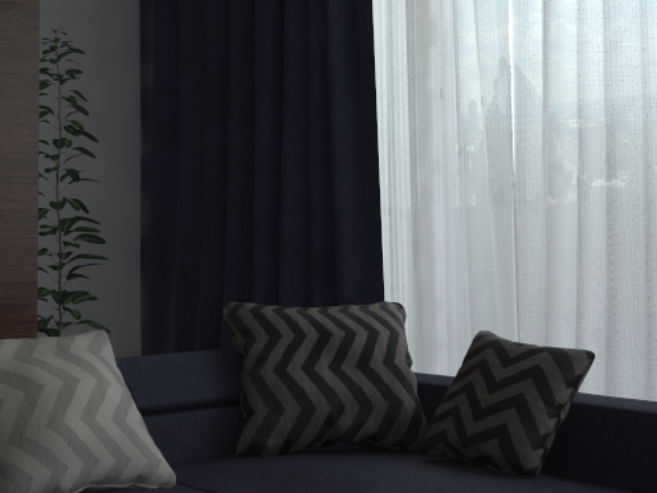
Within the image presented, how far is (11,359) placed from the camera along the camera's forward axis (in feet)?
9.63

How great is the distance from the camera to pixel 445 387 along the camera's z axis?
361 cm

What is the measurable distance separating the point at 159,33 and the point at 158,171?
67 cm

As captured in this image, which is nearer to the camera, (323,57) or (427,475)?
(427,475)

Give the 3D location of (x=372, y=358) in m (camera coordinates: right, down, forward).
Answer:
(0.13, 0.33, 3.57)

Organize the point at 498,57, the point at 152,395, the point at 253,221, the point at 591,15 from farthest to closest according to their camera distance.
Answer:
1. the point at 253,221
2. the point at 498,57
3. the point at 591,15
4. the point at 152,395

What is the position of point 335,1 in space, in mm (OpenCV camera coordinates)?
(32, -993, 4712)

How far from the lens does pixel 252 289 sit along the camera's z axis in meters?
5.20

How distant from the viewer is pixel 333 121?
4.72m

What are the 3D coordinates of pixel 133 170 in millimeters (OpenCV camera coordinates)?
(-963, -373, 5712)

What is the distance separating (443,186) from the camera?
4.43m

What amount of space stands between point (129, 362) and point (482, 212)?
154 centimetres

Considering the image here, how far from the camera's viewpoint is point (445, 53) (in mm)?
4407

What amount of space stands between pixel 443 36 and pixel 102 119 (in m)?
1.94

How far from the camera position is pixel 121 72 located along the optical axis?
566 centimetres

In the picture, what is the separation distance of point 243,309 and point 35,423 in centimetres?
96

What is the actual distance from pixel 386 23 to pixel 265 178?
86 centimetres

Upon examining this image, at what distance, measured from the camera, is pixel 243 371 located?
3.56 meters

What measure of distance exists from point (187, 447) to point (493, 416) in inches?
34.2

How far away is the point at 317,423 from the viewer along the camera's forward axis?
3457 millimetres

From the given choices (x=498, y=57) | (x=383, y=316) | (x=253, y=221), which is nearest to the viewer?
(x=383, y=316)

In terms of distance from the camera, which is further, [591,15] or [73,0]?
[73,0]

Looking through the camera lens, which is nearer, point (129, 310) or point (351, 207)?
point (351, 207)
